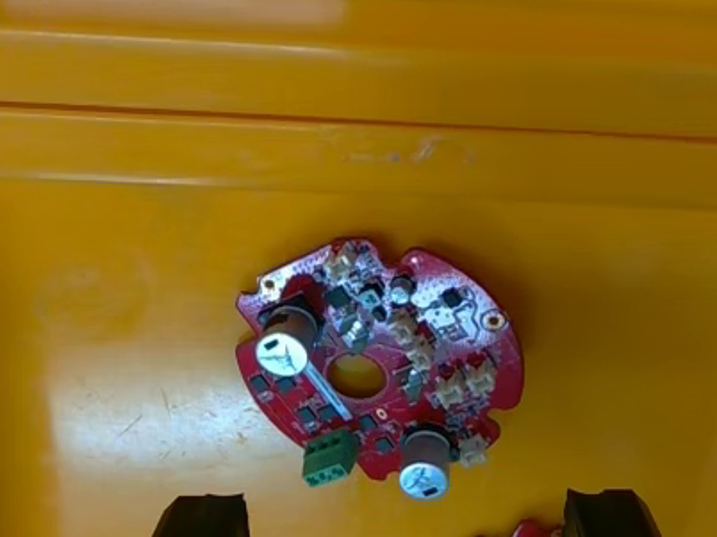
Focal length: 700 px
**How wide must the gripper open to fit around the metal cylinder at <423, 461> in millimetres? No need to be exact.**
roughly 14 mm

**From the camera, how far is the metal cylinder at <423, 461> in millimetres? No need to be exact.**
roughly 220 mm

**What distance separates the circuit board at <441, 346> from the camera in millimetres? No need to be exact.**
roughly 216 mm

